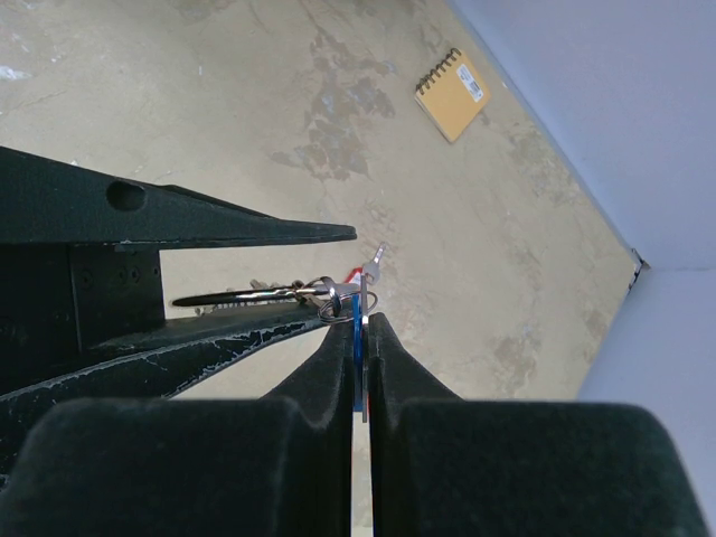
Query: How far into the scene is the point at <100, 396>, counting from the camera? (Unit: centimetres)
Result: Around 10.8 cm.
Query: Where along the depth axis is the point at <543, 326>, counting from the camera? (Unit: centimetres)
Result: Around 65.6 cm.
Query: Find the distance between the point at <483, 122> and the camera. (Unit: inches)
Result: Around 24.1 in.
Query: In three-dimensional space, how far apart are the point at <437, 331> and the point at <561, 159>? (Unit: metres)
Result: Around 0.352 m.
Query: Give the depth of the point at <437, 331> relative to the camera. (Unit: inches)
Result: Around 22.3 in.
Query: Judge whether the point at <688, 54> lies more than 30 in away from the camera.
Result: No.
